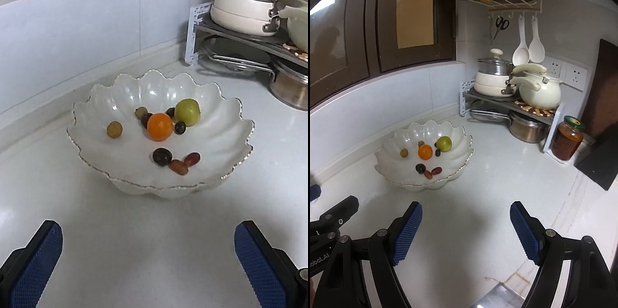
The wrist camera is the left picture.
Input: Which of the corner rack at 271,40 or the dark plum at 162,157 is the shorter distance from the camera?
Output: the dark plum
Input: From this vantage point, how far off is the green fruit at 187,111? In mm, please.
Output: 428 millimetres
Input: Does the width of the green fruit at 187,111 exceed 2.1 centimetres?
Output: yep
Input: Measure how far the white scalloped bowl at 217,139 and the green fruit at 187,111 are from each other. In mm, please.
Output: 71 millimetres
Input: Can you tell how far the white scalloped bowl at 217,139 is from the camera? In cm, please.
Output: 42.0 centimetres
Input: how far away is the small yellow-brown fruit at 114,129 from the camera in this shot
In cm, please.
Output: 41.7 centimetres
